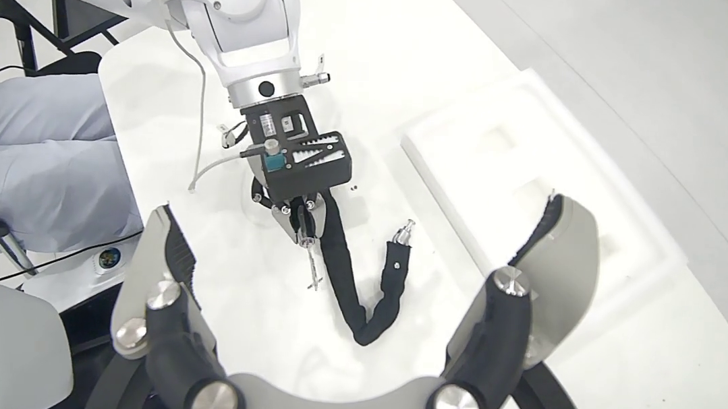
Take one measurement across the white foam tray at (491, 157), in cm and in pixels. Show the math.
Physical size ≈ 21.9 cm
Edges: (471, 257), (605, 154)
Size in pixels = √((605 - 471)² + (257 - 154)²) = 169 px
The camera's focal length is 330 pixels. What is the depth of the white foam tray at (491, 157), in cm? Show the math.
Distance = focal length · physical size / size in pixels = 330 · 21.9 / 169 = 42.8 cm
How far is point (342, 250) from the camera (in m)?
0.40
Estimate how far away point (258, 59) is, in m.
0.30
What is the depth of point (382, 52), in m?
0.52
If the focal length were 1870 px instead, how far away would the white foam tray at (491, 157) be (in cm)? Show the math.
Distance = focal length · physical size / size in pixels = 1870 · 21.9 / 169 = 242.3 cm
